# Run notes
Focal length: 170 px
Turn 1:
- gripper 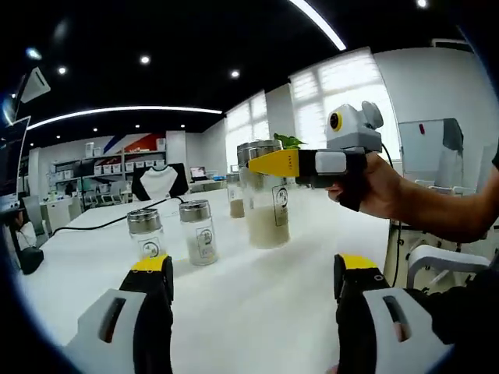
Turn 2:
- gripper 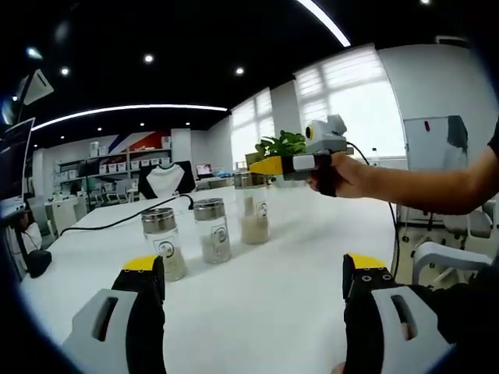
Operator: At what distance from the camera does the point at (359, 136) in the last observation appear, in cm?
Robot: 188.0
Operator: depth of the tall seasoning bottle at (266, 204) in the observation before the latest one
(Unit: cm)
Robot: 17.2
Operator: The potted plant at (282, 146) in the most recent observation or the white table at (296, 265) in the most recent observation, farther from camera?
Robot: potted plant
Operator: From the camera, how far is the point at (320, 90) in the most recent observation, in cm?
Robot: 219.6
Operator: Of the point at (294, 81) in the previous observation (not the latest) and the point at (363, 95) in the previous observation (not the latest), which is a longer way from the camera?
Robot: point at (294, 81) in the previous observation (not the latest)
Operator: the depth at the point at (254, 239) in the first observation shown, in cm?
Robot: 18.5
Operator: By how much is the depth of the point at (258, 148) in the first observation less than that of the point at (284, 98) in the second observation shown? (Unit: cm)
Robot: 260.3
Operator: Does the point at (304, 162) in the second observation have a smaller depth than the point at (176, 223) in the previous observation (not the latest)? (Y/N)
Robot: Y.
